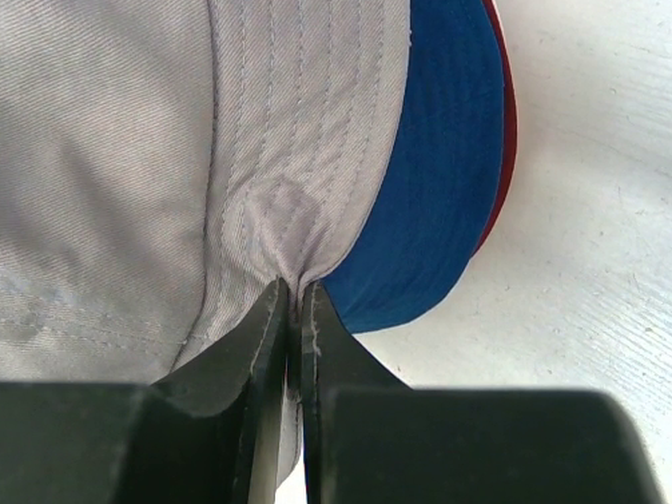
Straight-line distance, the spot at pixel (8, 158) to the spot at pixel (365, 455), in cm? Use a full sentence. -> As the crow flies, the spot at pixel (8, 158) to the spot at pixel (365, 455) is 13.5 centimetres.
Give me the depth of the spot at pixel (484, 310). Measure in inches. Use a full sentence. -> The spot at pixel (484, 310) lies at roughly 12.4 inches from the camera.
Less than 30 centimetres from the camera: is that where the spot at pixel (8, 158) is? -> yes
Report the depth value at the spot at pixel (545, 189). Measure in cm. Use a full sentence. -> The range from the camera to the spot at pixel (545, 189) is 28.3 centimetres.
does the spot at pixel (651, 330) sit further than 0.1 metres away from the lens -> yes
